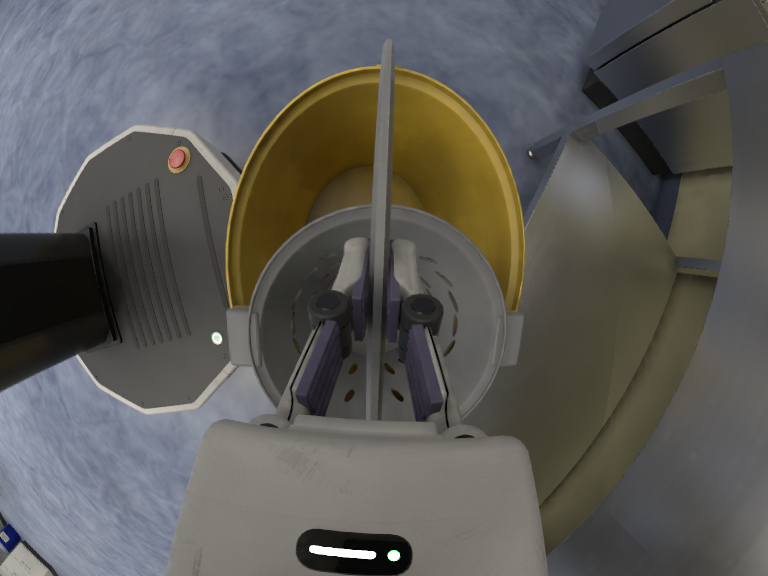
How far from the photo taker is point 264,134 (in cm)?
22.0

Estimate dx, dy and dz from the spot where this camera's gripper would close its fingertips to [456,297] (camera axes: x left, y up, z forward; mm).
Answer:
(-75, -15, 156)

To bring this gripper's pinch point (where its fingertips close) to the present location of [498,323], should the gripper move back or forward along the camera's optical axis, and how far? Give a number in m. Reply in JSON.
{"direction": "forward", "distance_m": 0.110}

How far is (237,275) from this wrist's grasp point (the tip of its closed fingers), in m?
0.172

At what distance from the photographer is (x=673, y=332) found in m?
0.554

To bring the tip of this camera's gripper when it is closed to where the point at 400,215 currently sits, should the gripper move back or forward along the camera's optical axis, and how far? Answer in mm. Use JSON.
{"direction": "forward", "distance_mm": 89}

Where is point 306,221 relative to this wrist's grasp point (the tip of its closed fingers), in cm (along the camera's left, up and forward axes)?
(13.0, 10.8, 35.1)

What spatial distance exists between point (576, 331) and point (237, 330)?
2.112 ft

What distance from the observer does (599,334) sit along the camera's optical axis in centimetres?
56.9

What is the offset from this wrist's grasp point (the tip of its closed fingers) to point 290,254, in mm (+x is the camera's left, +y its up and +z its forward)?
(70, 21, 85)

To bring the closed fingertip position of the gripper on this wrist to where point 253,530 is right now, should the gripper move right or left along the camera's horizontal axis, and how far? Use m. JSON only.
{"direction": "left", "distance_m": 0.020}

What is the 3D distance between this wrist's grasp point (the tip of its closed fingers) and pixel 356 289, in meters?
0.028

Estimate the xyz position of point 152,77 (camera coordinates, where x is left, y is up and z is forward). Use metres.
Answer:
(0.703, 0.640, 0.543)

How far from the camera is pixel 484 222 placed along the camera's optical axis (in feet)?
1.043

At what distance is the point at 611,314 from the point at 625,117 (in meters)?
0.445

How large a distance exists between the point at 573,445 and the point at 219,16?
162.2 cm

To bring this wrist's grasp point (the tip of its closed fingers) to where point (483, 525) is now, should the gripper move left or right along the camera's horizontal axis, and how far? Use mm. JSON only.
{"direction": "right", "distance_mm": 20}

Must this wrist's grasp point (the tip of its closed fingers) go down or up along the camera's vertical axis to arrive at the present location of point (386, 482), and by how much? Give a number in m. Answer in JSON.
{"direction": "down", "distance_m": 0.040}

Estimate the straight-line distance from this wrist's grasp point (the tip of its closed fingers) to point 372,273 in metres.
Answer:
0.016

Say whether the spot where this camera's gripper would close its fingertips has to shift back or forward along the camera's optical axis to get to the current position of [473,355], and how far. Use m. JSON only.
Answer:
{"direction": "forward", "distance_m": 0.136}
